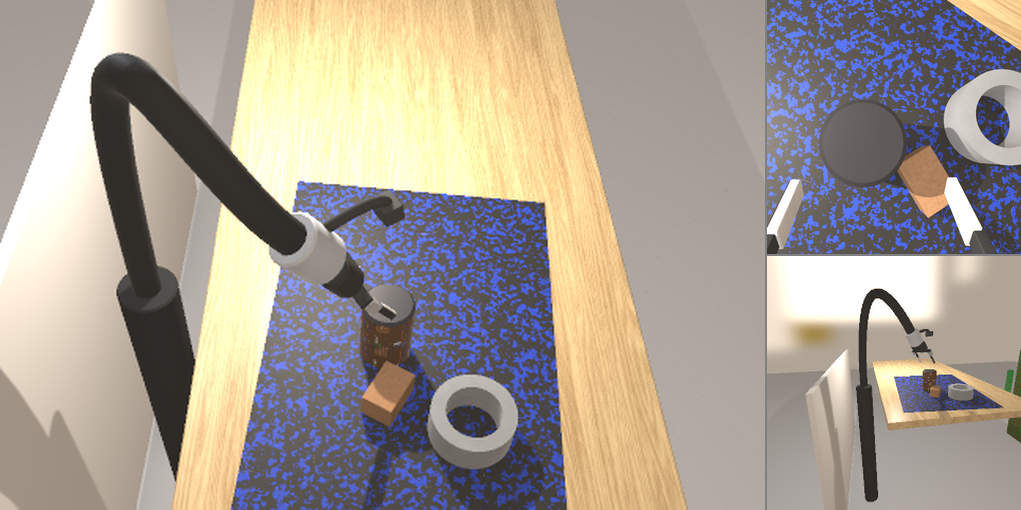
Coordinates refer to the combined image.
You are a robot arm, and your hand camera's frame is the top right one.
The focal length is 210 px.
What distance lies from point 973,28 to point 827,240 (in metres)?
0.360

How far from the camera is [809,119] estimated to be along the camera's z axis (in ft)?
0.899

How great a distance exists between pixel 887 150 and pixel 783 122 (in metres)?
0.171

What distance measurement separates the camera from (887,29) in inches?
12.06

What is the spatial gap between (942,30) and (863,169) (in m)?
0.250

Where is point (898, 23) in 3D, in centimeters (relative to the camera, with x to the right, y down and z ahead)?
(0.6, -15.2, 31.0)

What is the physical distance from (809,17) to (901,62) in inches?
5.74

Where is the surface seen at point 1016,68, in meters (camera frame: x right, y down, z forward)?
(0.180, -0.086, 0.328)

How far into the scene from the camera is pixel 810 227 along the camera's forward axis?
0.258m

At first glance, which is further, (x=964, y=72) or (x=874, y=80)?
(x=964, y=72)

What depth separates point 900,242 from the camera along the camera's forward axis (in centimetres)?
27.2

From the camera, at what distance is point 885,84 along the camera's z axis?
0.970ft

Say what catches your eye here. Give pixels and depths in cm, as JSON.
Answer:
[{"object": "can", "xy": [863, 143], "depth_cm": 17.2}, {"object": "box", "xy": [925, 180], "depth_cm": 24.8}]

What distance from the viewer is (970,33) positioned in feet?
1.066

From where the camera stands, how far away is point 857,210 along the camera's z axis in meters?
0.269

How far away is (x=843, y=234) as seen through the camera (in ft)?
0.863

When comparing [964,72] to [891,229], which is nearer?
[891,229]
